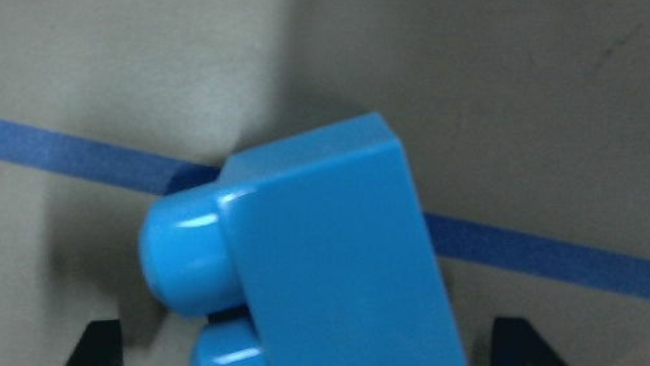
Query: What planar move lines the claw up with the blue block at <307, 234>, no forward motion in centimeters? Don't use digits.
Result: zero centimetres to the left, then four centimetres up
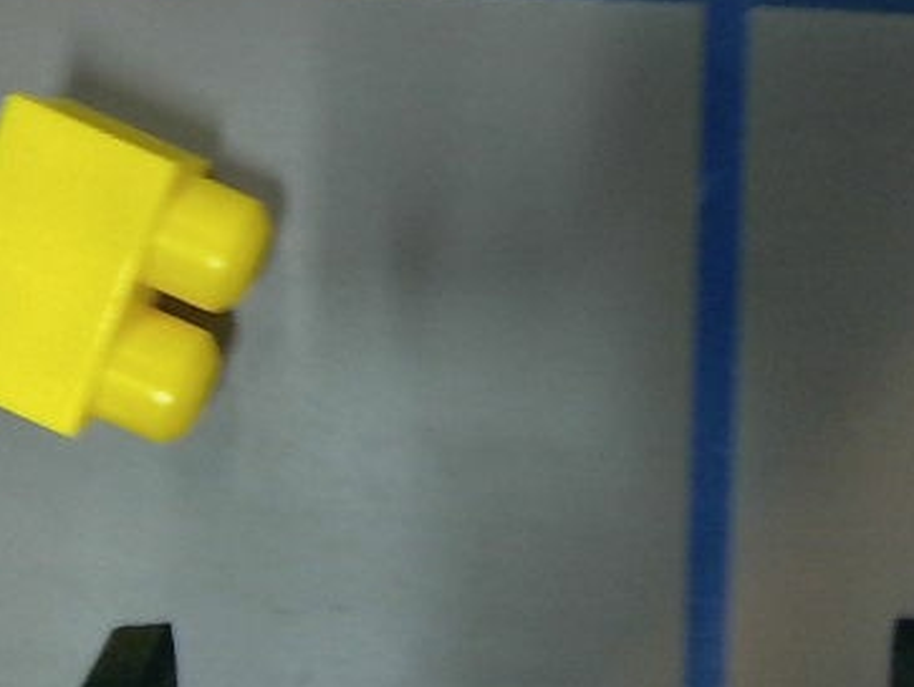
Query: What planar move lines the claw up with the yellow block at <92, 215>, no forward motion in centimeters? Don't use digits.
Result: nine centimetres to the left, then five centimetres up
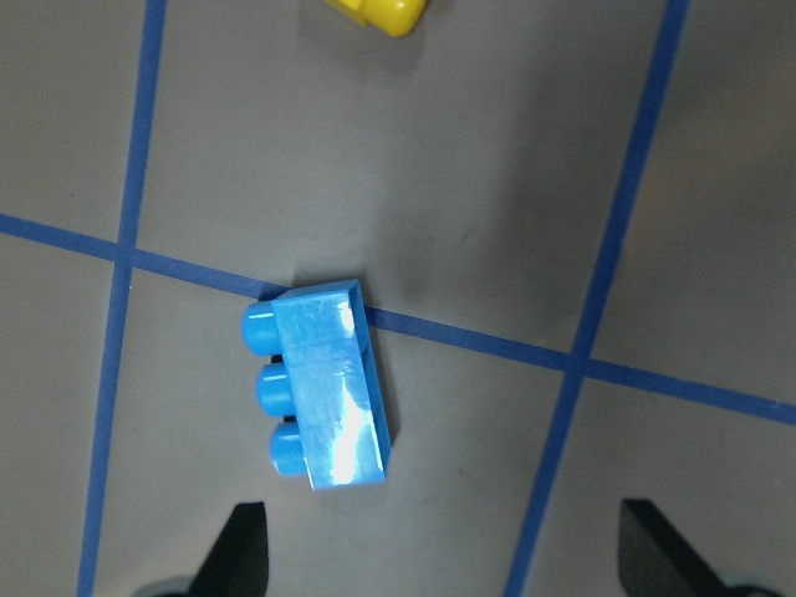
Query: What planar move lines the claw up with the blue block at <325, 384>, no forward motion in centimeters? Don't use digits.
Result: five centimetres to the left, then one centimetre up
